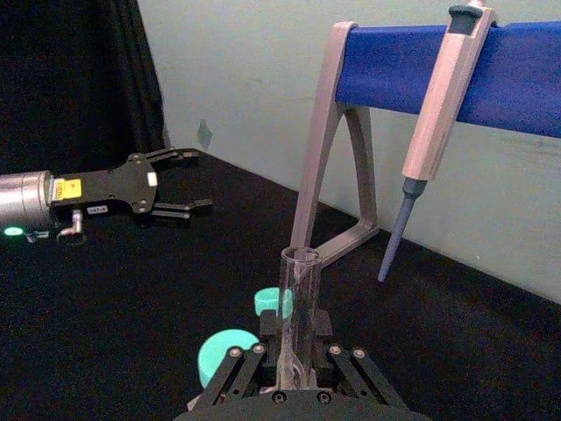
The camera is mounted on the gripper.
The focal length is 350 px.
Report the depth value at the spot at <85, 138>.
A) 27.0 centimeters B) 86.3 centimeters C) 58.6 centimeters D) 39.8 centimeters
B)
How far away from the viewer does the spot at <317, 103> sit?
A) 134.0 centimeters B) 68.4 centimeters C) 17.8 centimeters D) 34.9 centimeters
D)
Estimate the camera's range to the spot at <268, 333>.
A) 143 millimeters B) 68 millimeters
A)
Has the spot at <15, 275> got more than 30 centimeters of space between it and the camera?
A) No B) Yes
B)
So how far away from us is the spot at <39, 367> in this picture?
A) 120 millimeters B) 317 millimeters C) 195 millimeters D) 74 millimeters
B)
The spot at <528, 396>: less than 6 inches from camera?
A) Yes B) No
B)
